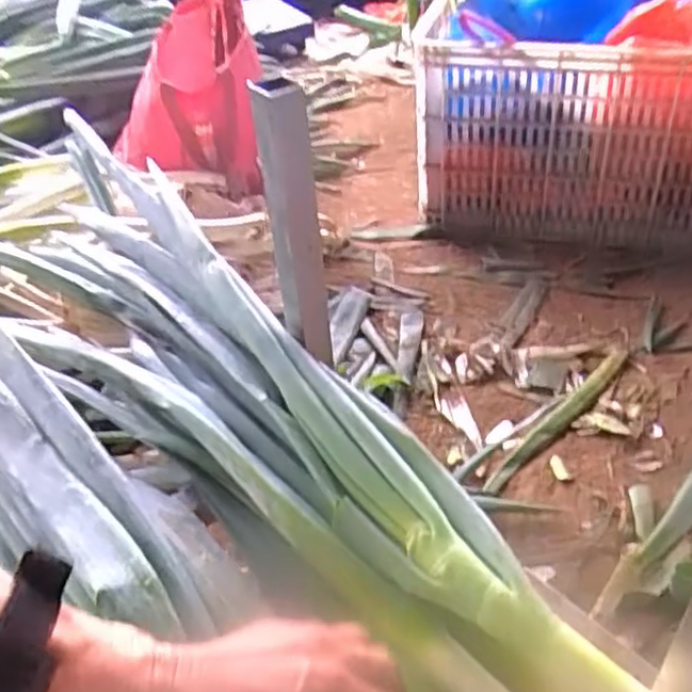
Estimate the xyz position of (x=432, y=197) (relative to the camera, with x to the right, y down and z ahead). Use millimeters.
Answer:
(156, -259, 1338)

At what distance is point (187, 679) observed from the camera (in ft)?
1.057

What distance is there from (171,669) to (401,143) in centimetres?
138.6

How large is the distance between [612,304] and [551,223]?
20.1 centimetres

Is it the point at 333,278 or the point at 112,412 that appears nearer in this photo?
the point at 112,412

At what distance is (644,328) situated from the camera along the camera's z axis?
3.449 ft

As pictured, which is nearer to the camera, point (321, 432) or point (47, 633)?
point (47, 633)

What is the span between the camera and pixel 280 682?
33.2 centimetres

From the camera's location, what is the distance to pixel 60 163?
118.2 centimetres

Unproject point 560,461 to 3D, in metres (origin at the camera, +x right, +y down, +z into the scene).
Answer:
(0.256, 0.137, 0.853)

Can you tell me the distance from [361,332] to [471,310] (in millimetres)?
172

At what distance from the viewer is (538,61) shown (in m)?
1.113

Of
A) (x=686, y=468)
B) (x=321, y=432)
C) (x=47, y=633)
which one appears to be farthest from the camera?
(x=686, y=468)

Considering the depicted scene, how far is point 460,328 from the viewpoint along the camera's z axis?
1.082 meters

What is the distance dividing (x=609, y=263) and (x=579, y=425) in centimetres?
40.0

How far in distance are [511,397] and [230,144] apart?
0.575 meters

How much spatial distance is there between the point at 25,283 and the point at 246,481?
0.558 meters

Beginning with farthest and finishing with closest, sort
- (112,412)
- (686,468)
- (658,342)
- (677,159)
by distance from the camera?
(677,159), (658,342), (686,468), (112,412)

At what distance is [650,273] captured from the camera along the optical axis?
1179mm

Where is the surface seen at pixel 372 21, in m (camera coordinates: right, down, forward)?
(0.078, -0.861, 2.092)

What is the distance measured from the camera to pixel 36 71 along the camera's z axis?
56.35 inches

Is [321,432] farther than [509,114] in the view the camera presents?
No

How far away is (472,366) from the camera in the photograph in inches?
39.88
